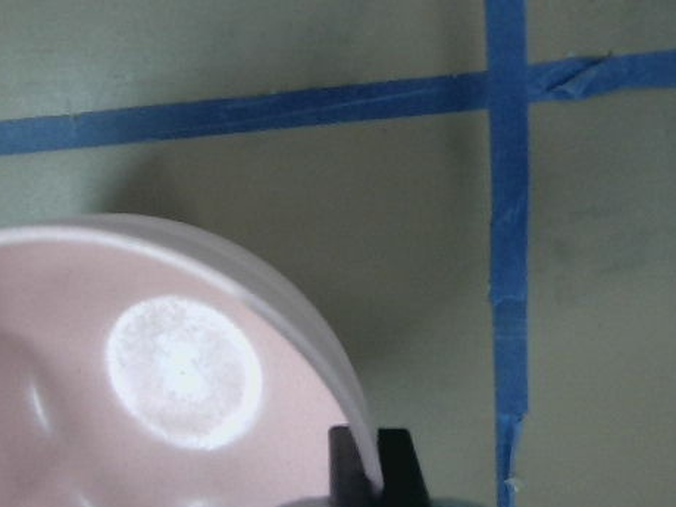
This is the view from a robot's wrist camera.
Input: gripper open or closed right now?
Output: It looks closed, with the dark fingers pinched around the bowl's rim.
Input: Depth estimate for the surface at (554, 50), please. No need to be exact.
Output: approx. 17 cm
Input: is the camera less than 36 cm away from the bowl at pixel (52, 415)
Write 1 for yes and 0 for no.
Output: 1
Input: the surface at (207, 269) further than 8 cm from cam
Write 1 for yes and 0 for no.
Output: 1
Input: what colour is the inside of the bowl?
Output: The inside of the bowl is pale pink.
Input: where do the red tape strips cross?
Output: The tape is blue, not red; the strips cross at the upper right.
